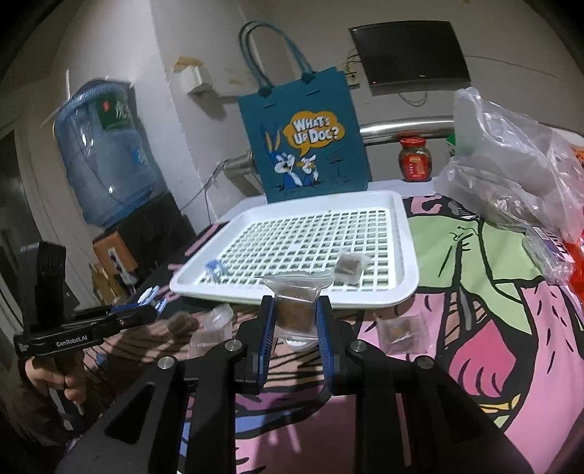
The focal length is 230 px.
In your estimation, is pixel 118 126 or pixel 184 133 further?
pixel 184 133

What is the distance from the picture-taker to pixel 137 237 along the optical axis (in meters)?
0.466

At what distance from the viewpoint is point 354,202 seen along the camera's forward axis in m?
0.382

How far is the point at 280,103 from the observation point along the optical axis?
1.476 ft

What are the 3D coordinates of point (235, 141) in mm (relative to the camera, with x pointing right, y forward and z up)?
(-210, 726, 370)

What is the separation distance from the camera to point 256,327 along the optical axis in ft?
0.297

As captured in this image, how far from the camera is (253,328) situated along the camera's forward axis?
0.296 ft

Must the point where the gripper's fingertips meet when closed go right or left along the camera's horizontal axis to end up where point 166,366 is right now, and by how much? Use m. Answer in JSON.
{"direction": "left", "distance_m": 0.046}

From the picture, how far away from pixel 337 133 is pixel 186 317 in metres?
0.448

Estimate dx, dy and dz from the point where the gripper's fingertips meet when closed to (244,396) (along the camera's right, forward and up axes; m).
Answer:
(-0.044, 0.028, -0.094)

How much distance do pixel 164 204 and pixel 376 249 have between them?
1.873 ft

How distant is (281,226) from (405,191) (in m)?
0.278

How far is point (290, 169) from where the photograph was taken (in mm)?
527

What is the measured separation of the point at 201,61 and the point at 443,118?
30.35 inches

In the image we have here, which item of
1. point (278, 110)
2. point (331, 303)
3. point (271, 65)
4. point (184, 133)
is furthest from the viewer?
point (271, 65)

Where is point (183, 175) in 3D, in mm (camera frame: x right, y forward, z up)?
(-330, 592, 207)

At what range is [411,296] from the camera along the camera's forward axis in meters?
0.199

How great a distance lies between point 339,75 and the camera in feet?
1.197

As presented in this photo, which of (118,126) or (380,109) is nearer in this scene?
(118,126)

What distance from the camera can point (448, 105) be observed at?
105.7 centimetres

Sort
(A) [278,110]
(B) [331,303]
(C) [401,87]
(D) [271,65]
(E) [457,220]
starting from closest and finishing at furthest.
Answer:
(B) [331,303] < (E) [457,220] < (A) [278,110] < (D) [271,65] < (C) [401,87]

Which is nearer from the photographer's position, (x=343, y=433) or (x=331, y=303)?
(x=343, y=433)

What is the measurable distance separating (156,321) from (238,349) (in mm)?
287

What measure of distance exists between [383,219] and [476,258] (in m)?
0.160

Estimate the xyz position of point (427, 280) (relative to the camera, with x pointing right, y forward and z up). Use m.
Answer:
(0.144, 0.210, -0.039)

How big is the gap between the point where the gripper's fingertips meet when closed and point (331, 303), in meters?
0.063

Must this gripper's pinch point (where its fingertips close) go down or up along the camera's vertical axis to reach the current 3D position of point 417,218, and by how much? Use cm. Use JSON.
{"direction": "up", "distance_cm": 7.8}
